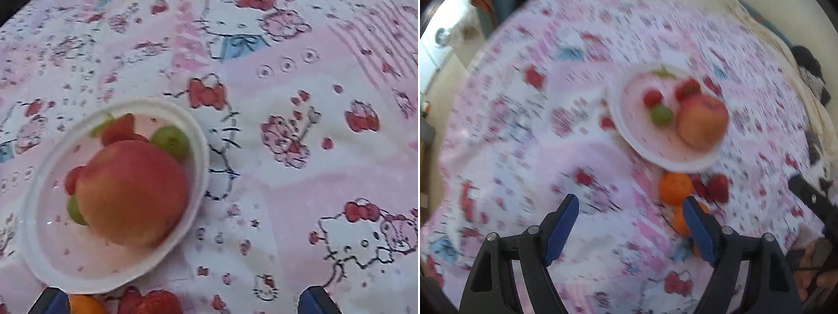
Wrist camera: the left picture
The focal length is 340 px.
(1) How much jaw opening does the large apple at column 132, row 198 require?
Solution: 79 mm
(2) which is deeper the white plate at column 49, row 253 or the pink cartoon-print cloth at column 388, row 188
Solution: The white plate
